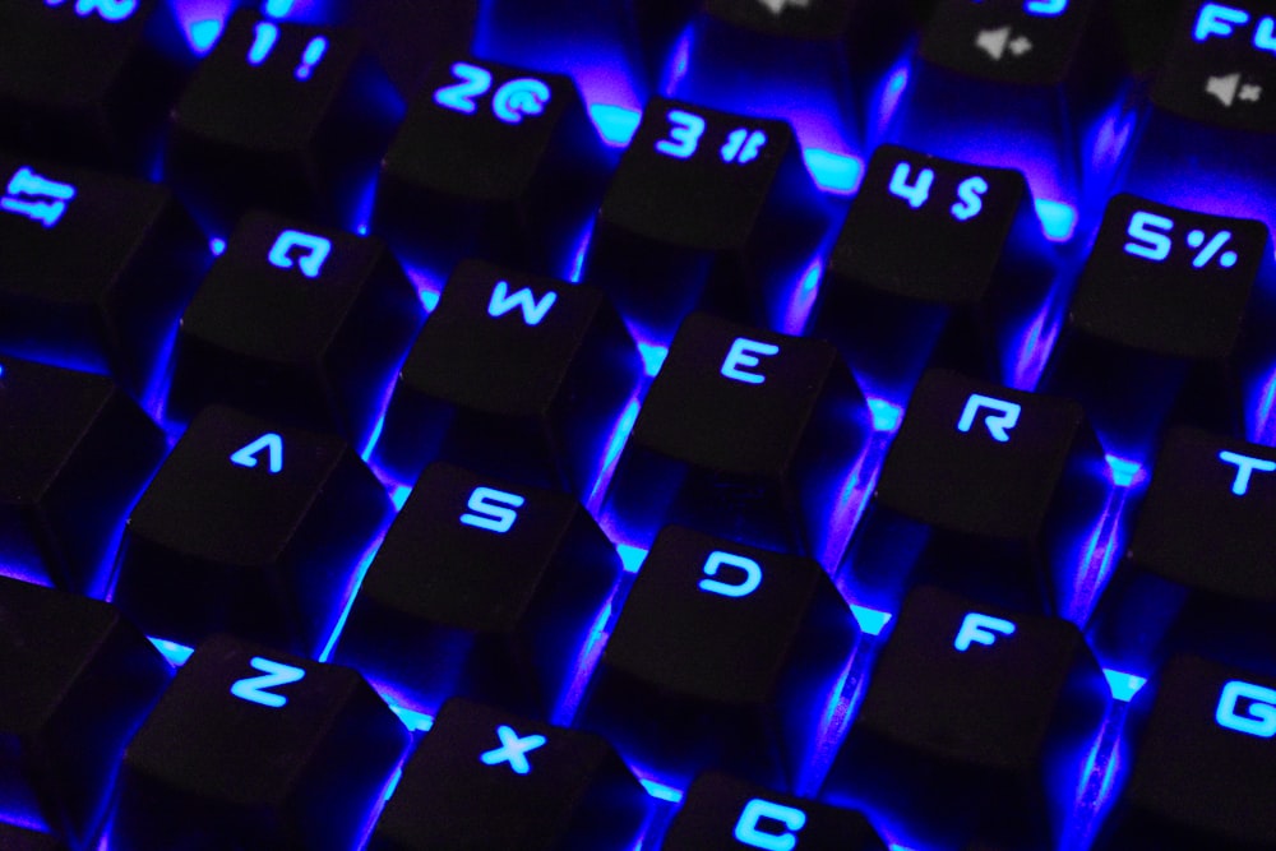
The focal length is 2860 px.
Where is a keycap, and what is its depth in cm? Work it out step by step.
Location: (481, 593)
Edges: (336, 657), (604, 537)
Size in the image = √((604 - 336)² + (657 - 537)²) = 294 px
Real size ≈ 2.2 cm
Depth = focal length · real size / size in the image = 2860 · 2.2 / 294 = 21.4 cm
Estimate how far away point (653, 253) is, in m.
0.229
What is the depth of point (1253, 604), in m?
0.211
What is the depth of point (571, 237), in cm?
23.8
